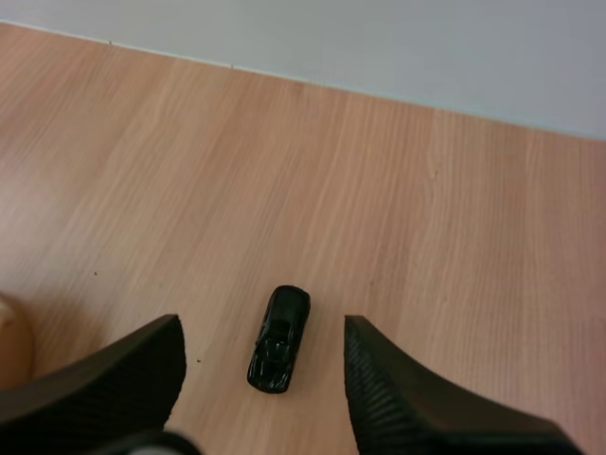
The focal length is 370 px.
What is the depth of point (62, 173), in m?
0.312
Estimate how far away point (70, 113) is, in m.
0.342
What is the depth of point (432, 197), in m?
0.298
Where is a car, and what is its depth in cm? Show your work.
Location: (279, 337)
Edge pixels: (264, 392), (293, 287)
Size in pixels = √((293 - 264)² + (392 - 287)²) = 109 px
Real size ≈ 6.7 cm
Depth = focal length × real size / size in pixels = 370 × 6.7 / 109 = 22.7 cm
